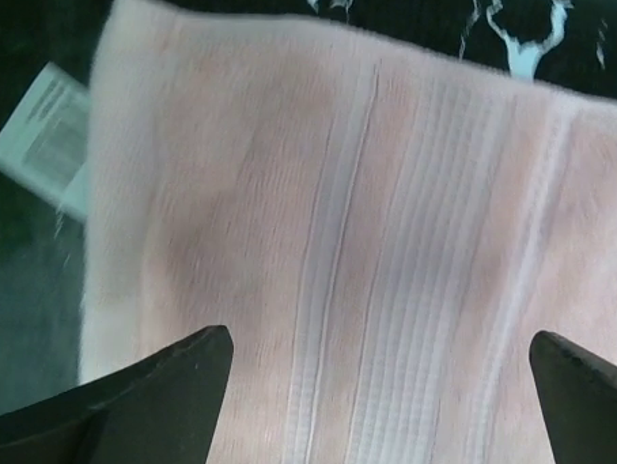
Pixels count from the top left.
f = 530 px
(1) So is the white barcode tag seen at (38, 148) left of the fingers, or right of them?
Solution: I'd say left.
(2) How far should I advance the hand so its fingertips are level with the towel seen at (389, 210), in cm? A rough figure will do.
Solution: That'd be 4 cm.
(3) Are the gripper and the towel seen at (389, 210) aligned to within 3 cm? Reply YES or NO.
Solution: YES.
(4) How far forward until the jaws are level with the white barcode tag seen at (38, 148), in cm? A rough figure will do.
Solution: 4 cm or so.
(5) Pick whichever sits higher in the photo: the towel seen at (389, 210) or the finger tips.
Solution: In the photo, the towel seen at (389, 210) appears higher than the finger tips.
